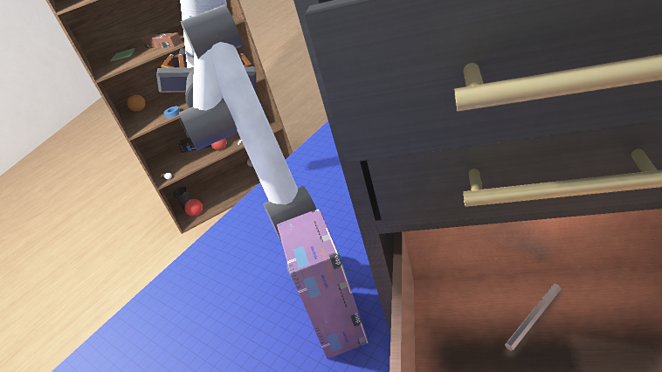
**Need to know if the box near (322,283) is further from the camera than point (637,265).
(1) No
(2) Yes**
2

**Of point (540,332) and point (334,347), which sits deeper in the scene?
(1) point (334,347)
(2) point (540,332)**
1

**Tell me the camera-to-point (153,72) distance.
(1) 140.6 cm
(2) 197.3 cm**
2

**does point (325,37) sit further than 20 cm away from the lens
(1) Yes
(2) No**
1

